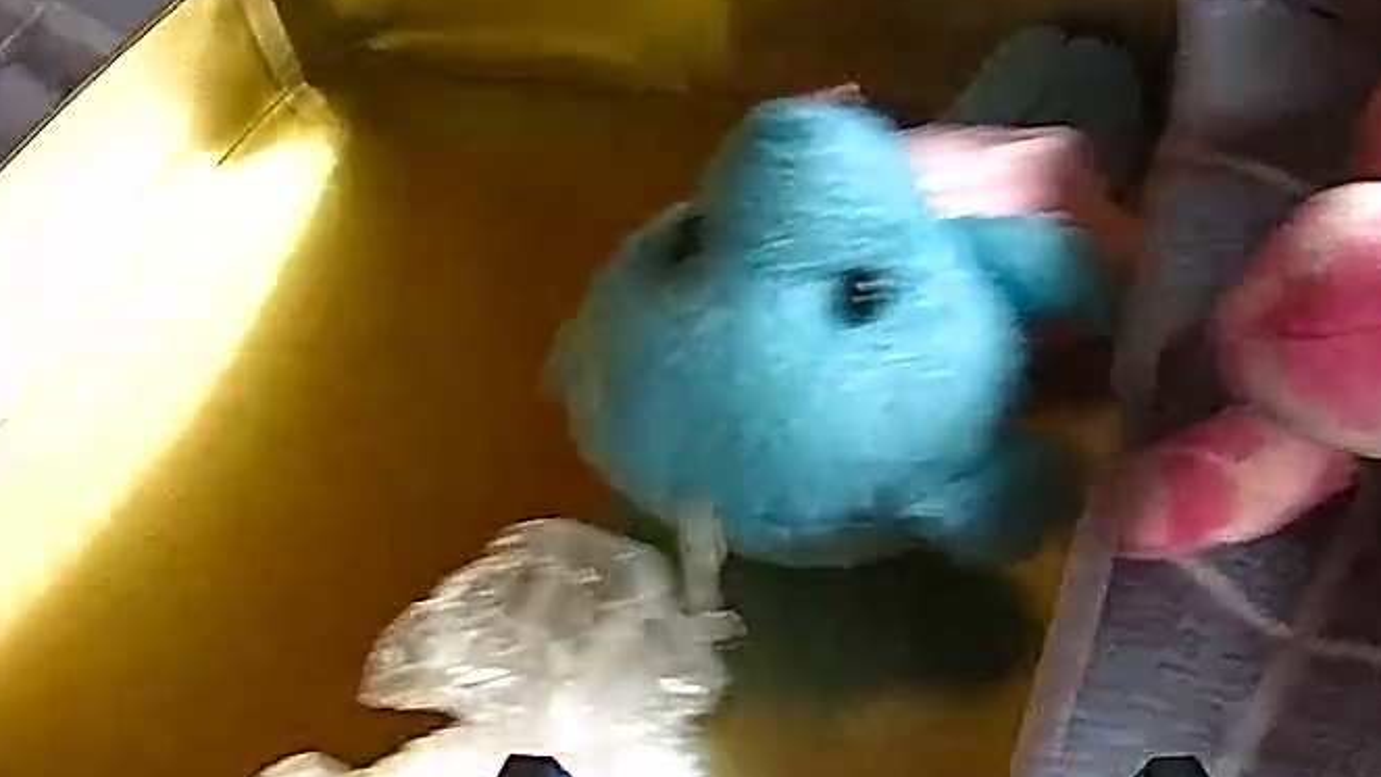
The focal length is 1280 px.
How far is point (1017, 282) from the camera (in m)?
0.207
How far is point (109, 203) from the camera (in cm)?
30.7
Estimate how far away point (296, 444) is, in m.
0.265
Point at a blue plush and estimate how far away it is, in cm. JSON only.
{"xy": [817, 342], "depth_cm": 18.7}
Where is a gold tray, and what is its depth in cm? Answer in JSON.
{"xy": [46, 342], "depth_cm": 29.3}
